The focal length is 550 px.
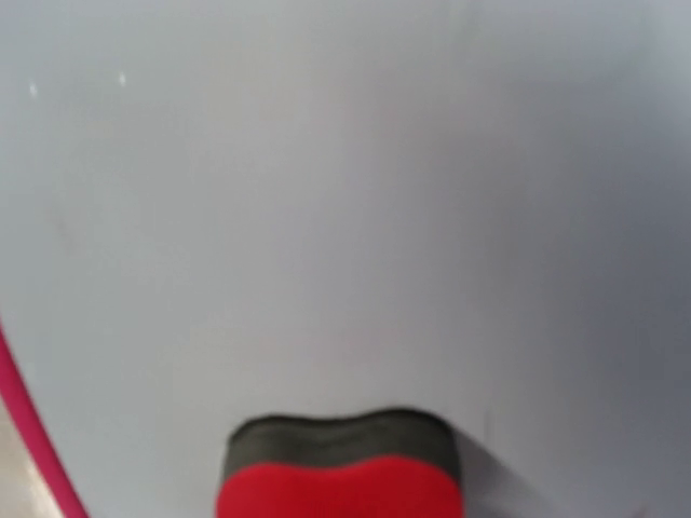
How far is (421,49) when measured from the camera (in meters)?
0.066

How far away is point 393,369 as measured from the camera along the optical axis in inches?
3.54

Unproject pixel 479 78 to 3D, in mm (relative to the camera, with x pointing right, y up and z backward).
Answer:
(18, 23, -68)

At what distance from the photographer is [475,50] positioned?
66 mm

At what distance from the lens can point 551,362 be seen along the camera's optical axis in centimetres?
8.8

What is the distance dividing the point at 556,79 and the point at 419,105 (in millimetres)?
18

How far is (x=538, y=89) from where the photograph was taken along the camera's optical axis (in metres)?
0.068

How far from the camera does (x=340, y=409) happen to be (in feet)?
0.306

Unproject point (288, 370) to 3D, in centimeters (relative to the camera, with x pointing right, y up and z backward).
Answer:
(-0.8, -1.8, -9.0)

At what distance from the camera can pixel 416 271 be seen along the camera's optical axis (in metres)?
0.082

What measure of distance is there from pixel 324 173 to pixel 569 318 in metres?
0.046

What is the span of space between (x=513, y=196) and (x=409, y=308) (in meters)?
0.023

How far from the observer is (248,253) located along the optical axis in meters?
0.080

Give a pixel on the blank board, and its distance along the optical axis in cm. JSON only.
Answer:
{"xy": [346, 185], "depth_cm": 7.5}

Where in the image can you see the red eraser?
(341, 486)

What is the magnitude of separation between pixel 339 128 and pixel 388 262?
2.2cm
